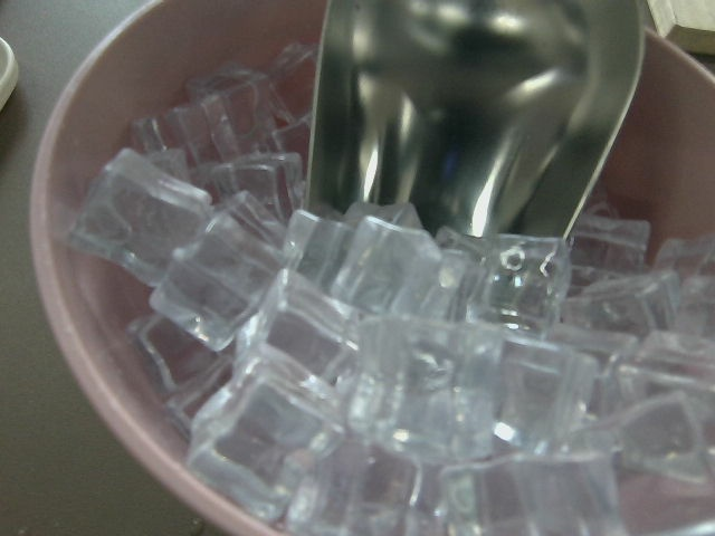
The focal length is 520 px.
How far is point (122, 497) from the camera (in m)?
0.186
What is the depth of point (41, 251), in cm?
9.7
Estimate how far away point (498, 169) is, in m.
0.147
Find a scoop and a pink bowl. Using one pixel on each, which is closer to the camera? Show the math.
Scoop: pixel (503, 153), depth ≈ 14.4 cm
Pink bowl: pixel (174, 39), depth ≈ 18.0 cm
Depths: 14.4 < 18.0
Closer: scoop
